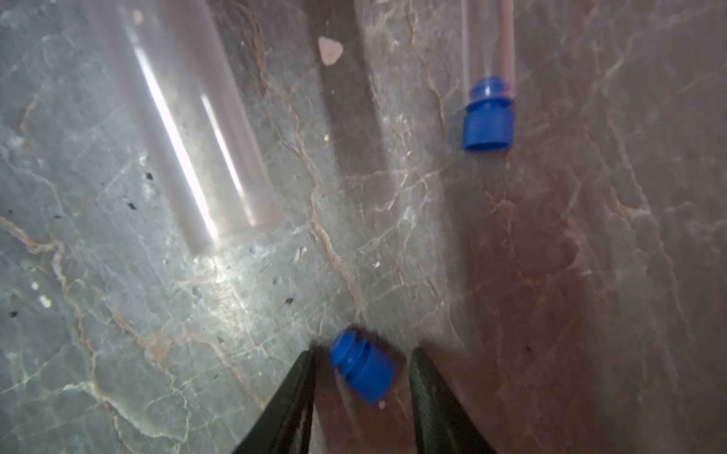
To line up with the test tube near <488, 21>, the gripper must shift right.
To face the blue stopper near <364, 364> head-on, the hand should translate 0.1 centimetres to the right and 0.9 centimetres up.
The range from the camera to the blue stopper near <364, 364> is 8.7 centimetres.
In the pointing direction, the distance still to close between the jaws and the test tube near <488, 21> is 5.0 centimetres.
